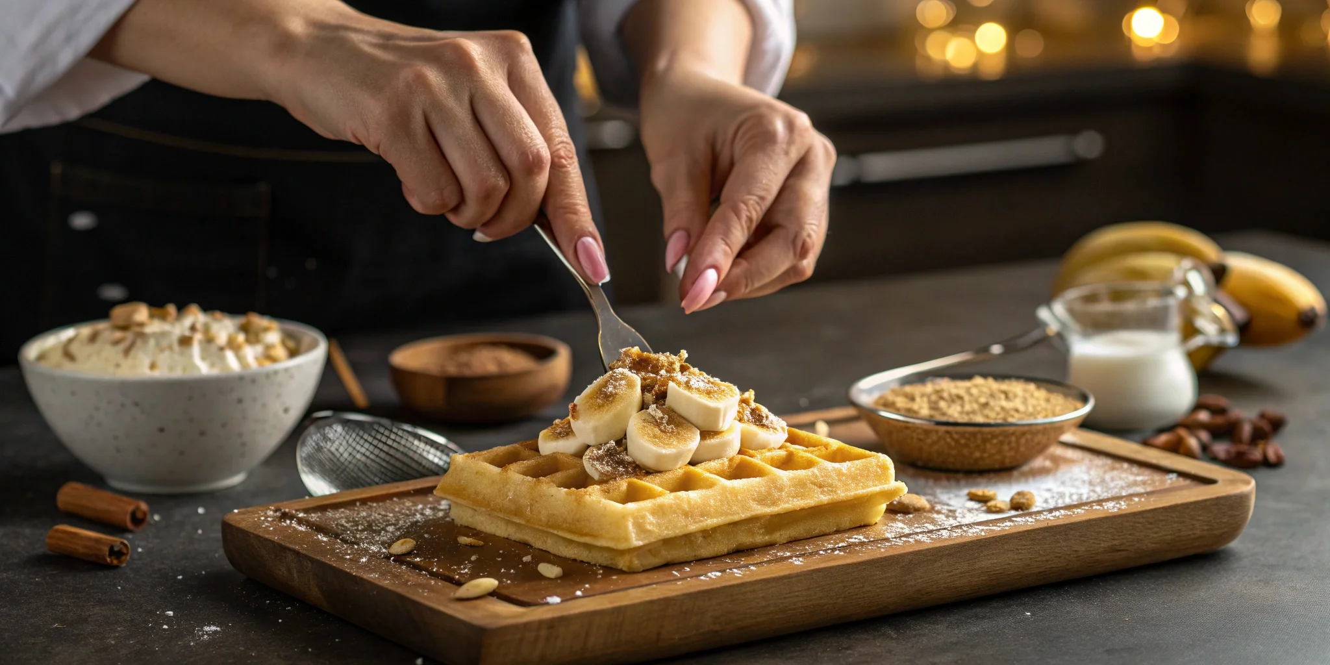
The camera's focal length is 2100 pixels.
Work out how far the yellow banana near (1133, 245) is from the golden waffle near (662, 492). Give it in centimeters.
48.9cm
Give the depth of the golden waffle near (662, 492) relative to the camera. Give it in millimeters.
769mm
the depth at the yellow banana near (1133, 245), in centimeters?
116.9cm
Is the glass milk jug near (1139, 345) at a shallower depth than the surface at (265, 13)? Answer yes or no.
no
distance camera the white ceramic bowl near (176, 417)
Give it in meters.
0.873m
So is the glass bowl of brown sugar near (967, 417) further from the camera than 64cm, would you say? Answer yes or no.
yes
